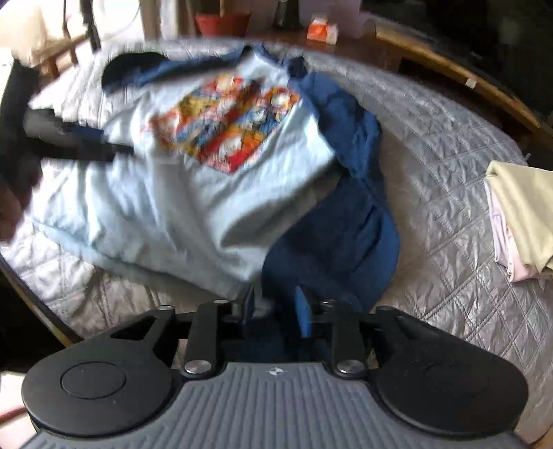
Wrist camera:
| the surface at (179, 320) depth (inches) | 3.3 |
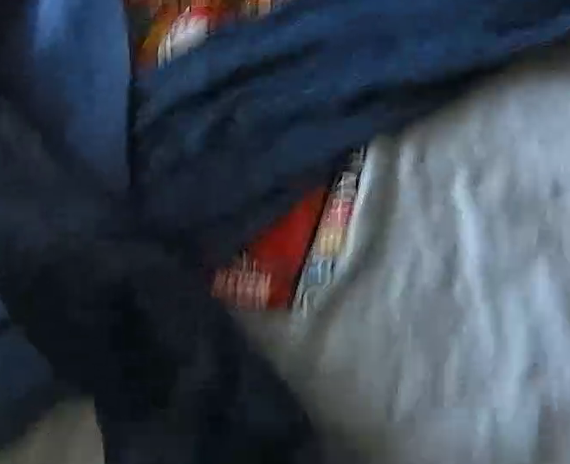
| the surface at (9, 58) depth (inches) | 11.9 |
